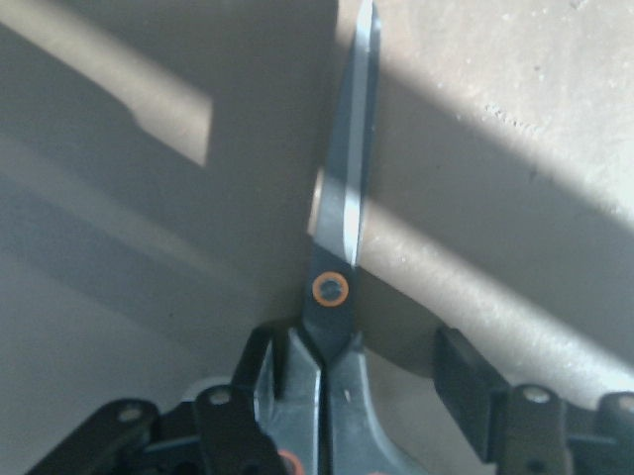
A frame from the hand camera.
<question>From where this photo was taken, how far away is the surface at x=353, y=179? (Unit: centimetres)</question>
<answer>12.9 centimetres</answer>
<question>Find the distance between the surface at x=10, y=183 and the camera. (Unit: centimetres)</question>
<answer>13.9 centimetres</answer>
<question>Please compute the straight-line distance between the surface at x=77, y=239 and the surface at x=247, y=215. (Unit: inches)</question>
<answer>2.1 inches</answer>
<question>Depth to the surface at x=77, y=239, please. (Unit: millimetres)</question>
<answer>142 millimetres</answer>
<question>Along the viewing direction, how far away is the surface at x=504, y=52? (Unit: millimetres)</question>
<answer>127 millimetres</answer>
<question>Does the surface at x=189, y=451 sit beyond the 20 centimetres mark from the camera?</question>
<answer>No</answer>
